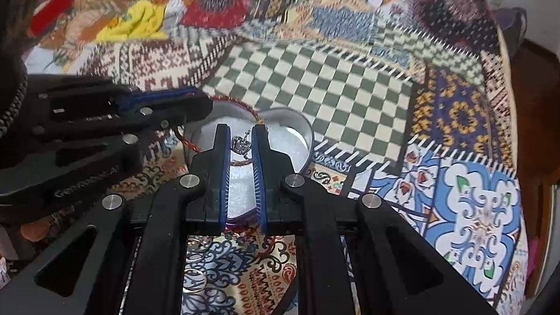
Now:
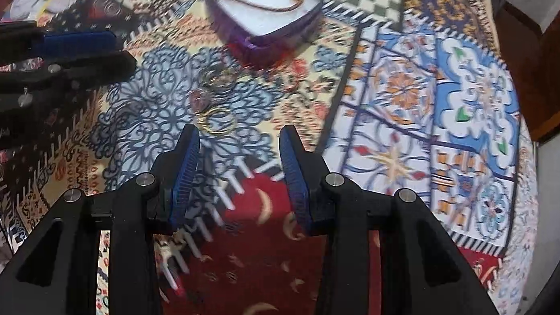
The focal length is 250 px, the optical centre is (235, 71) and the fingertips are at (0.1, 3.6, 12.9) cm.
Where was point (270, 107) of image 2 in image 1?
[239, 272]
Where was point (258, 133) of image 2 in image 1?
[224, 295]
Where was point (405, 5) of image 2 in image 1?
[410, 131]
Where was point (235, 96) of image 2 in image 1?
[210, 256]
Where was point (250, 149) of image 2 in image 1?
[216, 307]
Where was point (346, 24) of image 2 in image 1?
[337, 172]
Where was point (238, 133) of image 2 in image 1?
[207, 293]
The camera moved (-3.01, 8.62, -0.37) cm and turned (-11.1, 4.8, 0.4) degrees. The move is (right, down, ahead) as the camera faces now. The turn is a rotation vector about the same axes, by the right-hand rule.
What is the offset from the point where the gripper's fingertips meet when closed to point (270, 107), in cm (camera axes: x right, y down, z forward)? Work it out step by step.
Same point in image 1: (239, 272)
Lens distortion: too large to triangulate
Depth by eye ≈ 15.5 cm
Right of the camera = (x − centre x) × depth / focal length = (270 − 235) × 15.5 / 250 = 2.2 cm
Down from the camera = (y − centre y) × depth / focal length = (107 − 71) × 15.5 / 250 = 2.2 cm
From the fingertips = (right, down, depth) − fingertips = (2.2, 2.2, 15.5) − (0.1, 3.6, 12.9) = (2.1, -1.4, 2.6) cm
If I closed now, would that point be between the fingertips? no
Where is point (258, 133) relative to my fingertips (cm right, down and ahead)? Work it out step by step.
Same point in image 1: (224, 295)
Lens distortion: too large to triangulate
Depth by eye ≈ 14.3 cm
Right of the camera ≈ 1.3 cm
Down from the camera ≈ 3.7 cm
From the fingertips = (right, down, depth) − fingertips = (1.3, 3.7, 14.3) − (0.1, 3.6, 12.9) = (1.2, 0.1, 1.4) cm
If I closed now, would that point be between the fingertips? maybe
